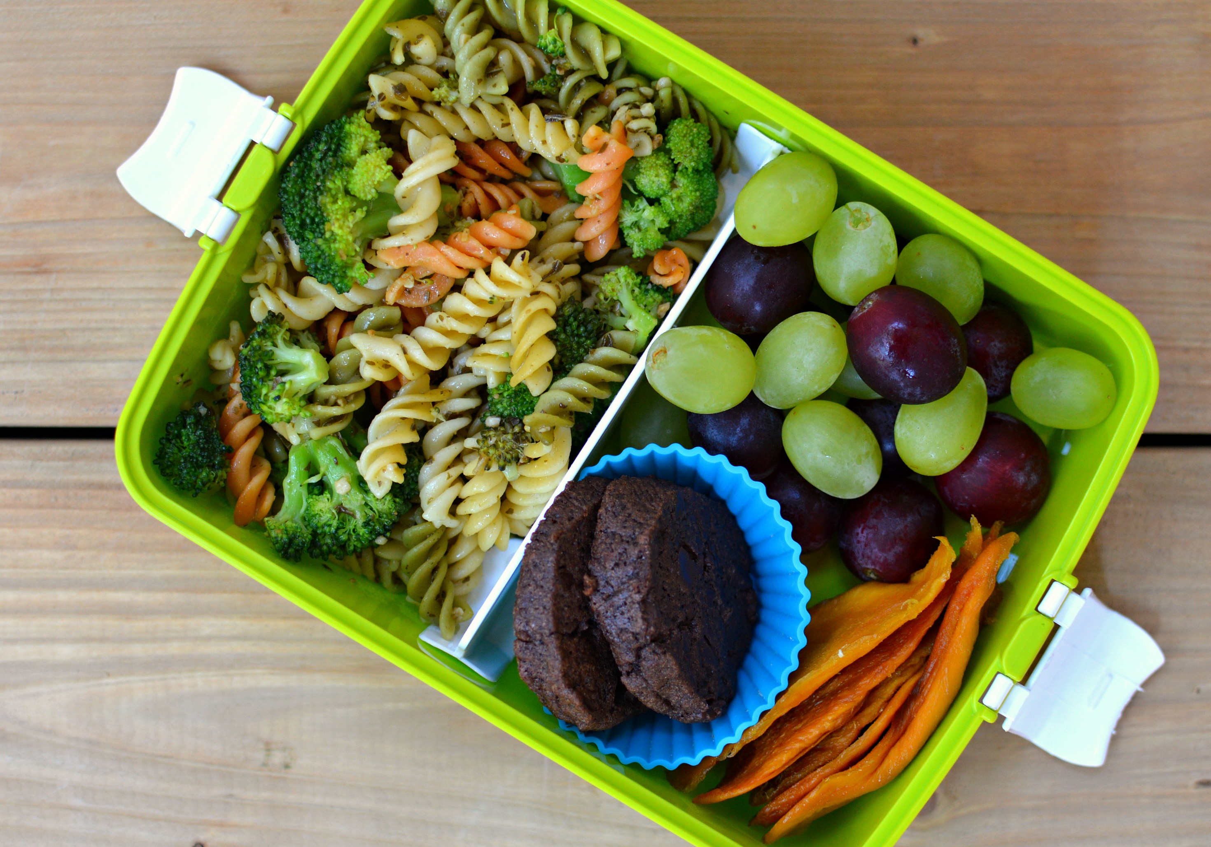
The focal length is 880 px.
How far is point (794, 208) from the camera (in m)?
0.180
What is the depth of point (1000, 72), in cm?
22.2
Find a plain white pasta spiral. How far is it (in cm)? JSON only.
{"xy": [446, 324], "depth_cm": 19.8}
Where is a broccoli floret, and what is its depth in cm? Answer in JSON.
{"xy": [338, 199], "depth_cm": 18.6}
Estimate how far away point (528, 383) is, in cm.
19.5
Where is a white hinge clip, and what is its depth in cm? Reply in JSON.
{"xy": [1077, 679], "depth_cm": 21.2}
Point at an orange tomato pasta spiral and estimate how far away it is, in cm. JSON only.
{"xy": [465, 246], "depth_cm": 19.6}
